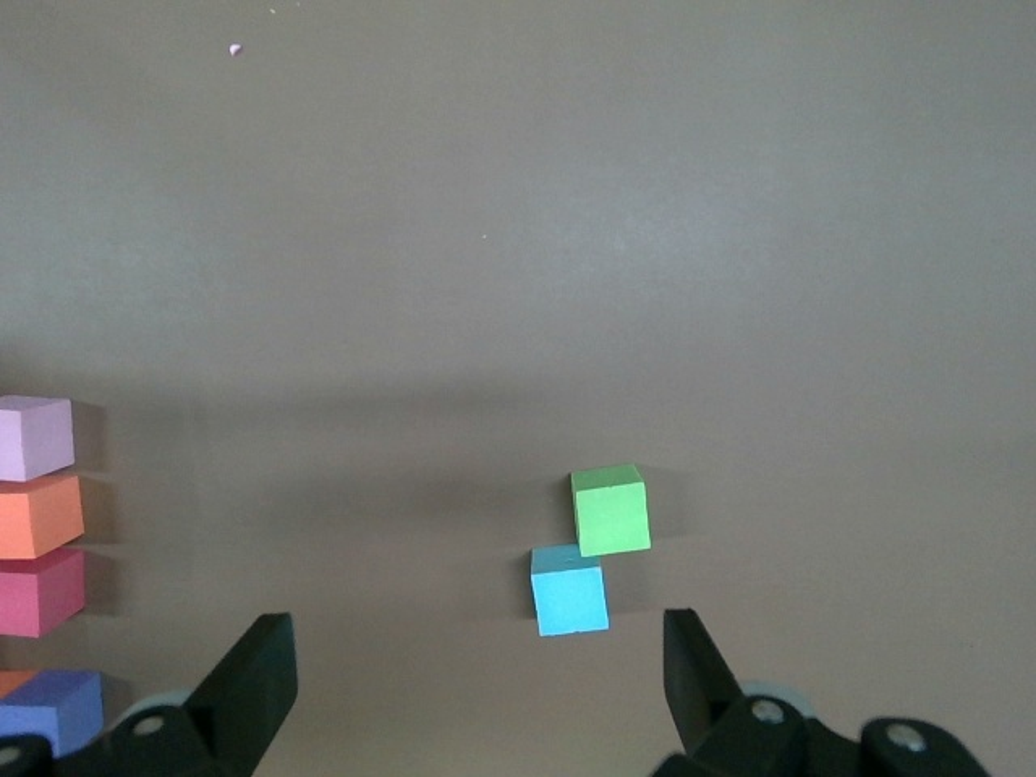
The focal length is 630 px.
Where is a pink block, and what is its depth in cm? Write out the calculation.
Position in the image: (41, 590)
Endpoints: (42, 557), (42, 633)
Span in the image = 633 - 557 = 76 px
Physical span ≈ 6.7 cm
Distance from the camera = focal length * physical span / span in the image = 630 * 6.7 / 76 = 55.5 cm
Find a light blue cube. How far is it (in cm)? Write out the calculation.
Position in the image: (567, 578)
Endpoints: (563, 546), (573, 631)
Span in the image = sqrt((573 - 563)^2 + (631 - 546)^2) = 86 px
Physical span ≈ 7.4 cm
Distance from the camera = focal length * physical span / span in the image = 630 * 7.4 / 86 = 54.2 cm
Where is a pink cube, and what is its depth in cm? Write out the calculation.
Position in the image: (34, 424)
Endpoints: (37, 399), (37, 476)
Span in the image = 476 - 399 = 77 px
Physical span ≈ 7.0 cm
Distance from the camera = focal length * physical span / span in the image = 630 * 7.0 / 77 = 57.3 cm
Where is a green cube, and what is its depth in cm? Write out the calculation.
Position in the image: (609, 494)
Endpoints: (606, 468), (615, 552)
Span in the image = sqrt((615 - 606)^2 + (552 - 468)^2) = 84 px
Physical span ≈ 7.3 cm
Distance from the camera = focal length * physical span / span in the image = 630 * 7.3 / 84 = 54.8 cm
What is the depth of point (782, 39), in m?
0.525
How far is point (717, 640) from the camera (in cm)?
60.4
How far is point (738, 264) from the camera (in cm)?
55.2
